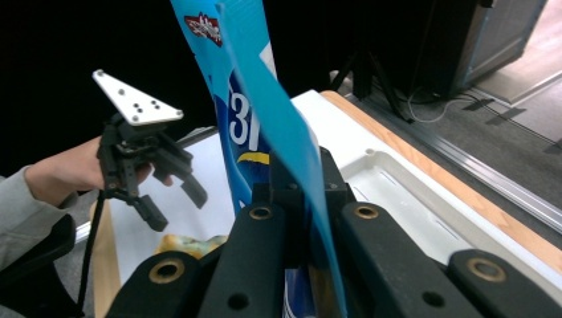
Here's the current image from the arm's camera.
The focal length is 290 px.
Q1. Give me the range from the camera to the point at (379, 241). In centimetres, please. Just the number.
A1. 6.2

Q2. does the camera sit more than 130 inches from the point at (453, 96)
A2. No.

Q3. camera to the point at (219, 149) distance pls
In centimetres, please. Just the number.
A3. 60.2

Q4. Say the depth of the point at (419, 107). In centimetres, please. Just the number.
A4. 159.3

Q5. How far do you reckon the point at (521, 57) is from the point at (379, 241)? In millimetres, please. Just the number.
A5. 2301

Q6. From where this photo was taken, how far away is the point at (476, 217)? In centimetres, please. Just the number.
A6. 38.5

